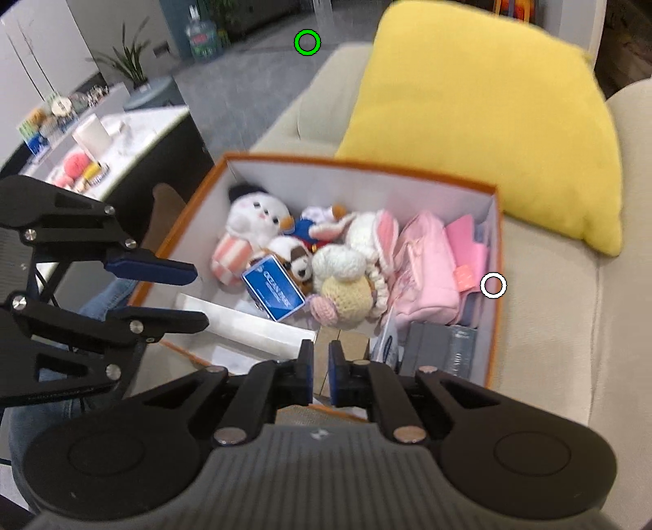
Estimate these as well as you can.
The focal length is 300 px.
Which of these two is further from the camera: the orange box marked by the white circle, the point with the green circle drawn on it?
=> The point with the green circle drawn on it.
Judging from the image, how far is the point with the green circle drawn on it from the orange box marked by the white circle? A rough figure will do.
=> 2.53 meters.
